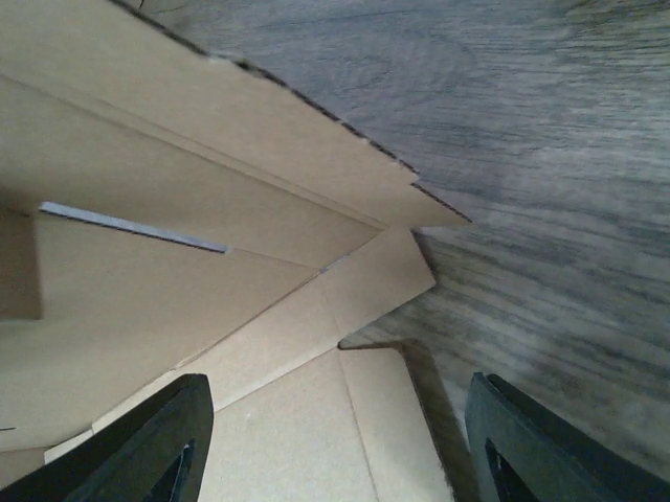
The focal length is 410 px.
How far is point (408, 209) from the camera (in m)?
0.115
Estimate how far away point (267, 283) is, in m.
0.152
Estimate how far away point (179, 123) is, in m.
0.072
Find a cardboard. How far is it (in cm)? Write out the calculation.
Pixel: (19, 277)
Endpoints: (20, 214), (20, 319)
Span in pixels = 319 - 214 = 105 px
Actual span: about 2.2 cm
Depth = focal length * actual span / span in pixels = 410 * 2.2 / 105 = 8.6 cm
